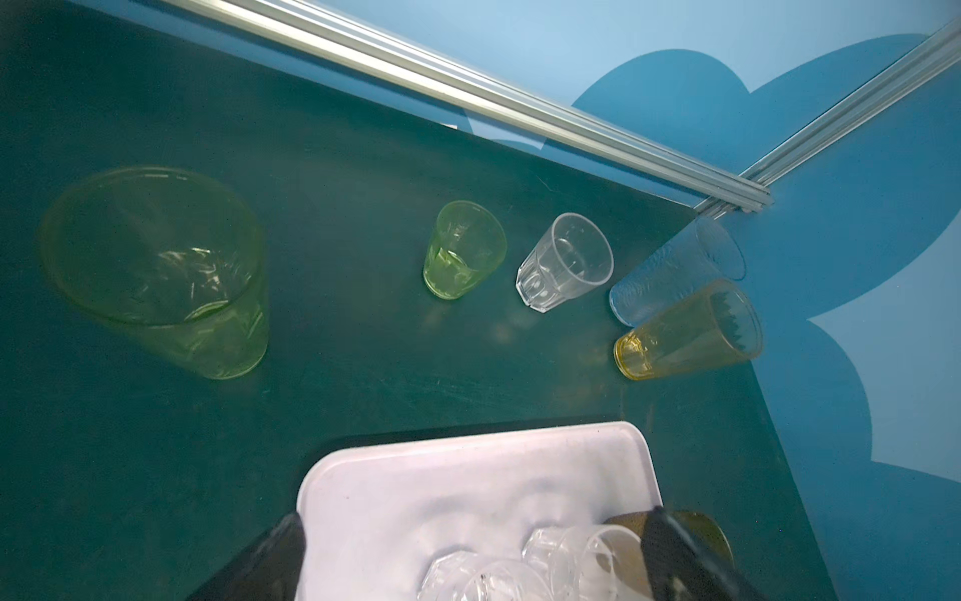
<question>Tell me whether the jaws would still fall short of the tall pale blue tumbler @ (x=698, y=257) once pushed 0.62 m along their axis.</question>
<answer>No.</answer>
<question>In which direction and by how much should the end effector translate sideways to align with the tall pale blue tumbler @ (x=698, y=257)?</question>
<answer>Right: 0.246 m.</answer>
